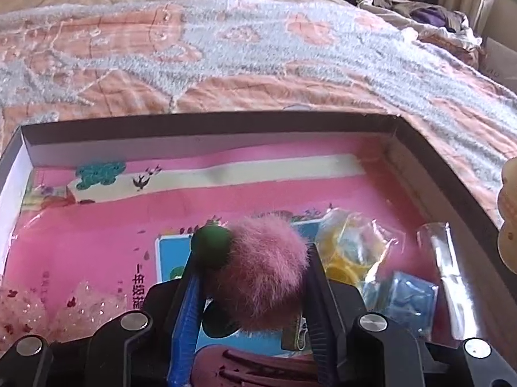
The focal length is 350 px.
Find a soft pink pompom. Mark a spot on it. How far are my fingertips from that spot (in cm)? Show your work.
Where the fingertips would meet: pixel (251, 263), depth ≈ 13.1 cm
Soft pink pompom: pixel (260, 280), depth ≈ 9.5 cm
Forward = object depth - fingertip depth = 9.5 - 13.1 = -3.6 cm
Right of the fingertips ≈ 0.3 cm
Down from the fingertips ≈ -0.4 cm
Straight-line distance = sqrt(forward^2 + right^2 + down^2) = sqrt((-3.6)^2 + 0.3^2 + (-0.4)^2) = 3.6 cm
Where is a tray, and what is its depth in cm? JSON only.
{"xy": [292, 162], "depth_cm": 26.4}
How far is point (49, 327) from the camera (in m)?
0.124
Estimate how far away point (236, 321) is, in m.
0.098
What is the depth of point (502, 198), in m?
0.134
